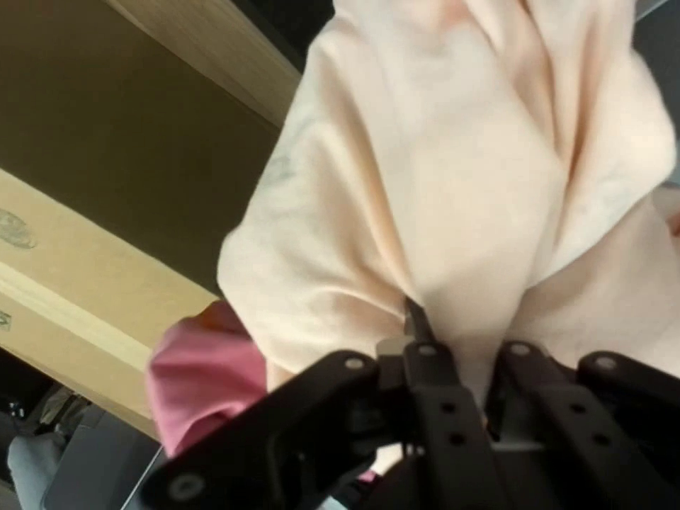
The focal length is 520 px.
Compute the depth of point (350, 473) in camera coordinates. Measure in centimeters. Roughly is fine.
Looks like 12 cm.
Along the viewing direction, how far away is point (530, 209) (centimeters)? Roughly is fine.
About 14 cm from the camera.
What depth does the camera see point (235, 430) at (centimeters)? Roughly is fine.
About 10 cm.
Given 20 cm, is point (614, 205) nearer the camera than that? Yes or no?
yes
What distance separates point (580, 241) from the camera (centimeters)? Roughly is fine.
It's 14 cm away.
Range to point (60, 258) (centimeters)? Roughly is fine.
I'd estimate 50 cm.
